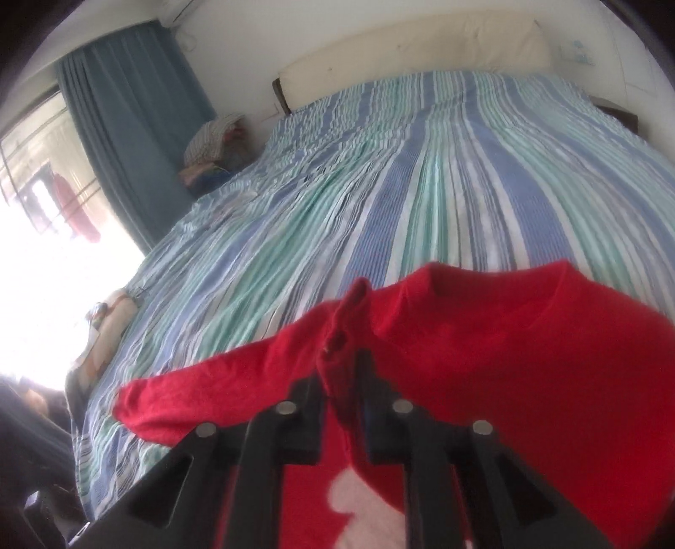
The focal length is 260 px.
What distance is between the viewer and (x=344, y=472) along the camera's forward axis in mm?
143

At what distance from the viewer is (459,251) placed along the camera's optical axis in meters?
0.242

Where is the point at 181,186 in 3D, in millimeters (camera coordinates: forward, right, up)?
(1536, -1166, 776)

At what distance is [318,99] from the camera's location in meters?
1.236

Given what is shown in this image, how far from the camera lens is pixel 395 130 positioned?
2.378 ft

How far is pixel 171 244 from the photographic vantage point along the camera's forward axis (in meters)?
0.811

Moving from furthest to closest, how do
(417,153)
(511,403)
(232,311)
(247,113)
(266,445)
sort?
(247,113) → (417,153) → (232,311) → (511,403) → (266,445)

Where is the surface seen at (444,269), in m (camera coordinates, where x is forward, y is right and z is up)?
(0.202, 0.085, 0.018)

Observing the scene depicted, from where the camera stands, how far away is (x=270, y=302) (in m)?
0.305

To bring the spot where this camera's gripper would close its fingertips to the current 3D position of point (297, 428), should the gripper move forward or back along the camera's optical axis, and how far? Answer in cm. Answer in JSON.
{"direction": "back", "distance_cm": 5.6}

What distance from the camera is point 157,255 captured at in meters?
0.803

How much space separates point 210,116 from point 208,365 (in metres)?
2.394

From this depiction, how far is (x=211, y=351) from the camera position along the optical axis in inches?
11.14

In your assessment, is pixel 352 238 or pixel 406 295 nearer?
pixel 406 295

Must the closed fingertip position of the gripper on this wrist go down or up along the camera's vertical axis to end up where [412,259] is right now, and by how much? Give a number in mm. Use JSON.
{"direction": "up", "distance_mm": 70}

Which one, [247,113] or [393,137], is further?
[247,113]

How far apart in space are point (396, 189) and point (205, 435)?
0.410 m

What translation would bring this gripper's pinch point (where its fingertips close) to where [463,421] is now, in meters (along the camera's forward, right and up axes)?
(0.007, 0.077, -0.045)

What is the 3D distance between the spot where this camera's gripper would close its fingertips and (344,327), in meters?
0.078

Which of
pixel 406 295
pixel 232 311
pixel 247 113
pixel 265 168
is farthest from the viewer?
pixel 247 113

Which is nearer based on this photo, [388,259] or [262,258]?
[388,259]

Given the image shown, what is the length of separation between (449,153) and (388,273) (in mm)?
366

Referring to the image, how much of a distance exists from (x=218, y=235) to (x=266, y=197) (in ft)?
0.533

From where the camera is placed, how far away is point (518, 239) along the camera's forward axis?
0.216 metres

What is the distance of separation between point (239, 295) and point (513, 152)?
20.73 inches

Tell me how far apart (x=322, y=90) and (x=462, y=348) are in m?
1.597

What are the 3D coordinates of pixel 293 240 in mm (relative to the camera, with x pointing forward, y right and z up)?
(395, -72, 80)
